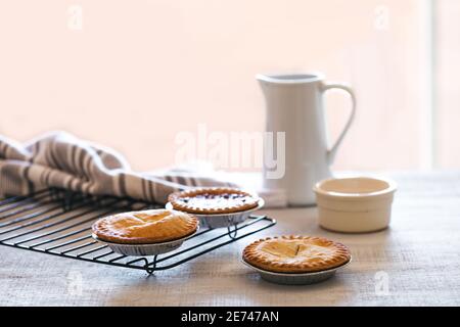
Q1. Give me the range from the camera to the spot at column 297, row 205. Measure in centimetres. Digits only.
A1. 176.4

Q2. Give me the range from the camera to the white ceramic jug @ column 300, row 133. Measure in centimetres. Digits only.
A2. 174.2

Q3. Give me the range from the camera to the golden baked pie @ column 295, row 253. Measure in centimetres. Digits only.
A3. 145.8

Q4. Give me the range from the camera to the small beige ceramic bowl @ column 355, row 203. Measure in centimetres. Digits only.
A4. 161.0

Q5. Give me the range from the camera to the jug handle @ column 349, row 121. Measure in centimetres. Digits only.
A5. 176.5

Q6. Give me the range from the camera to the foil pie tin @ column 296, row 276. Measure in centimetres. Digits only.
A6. 140.7

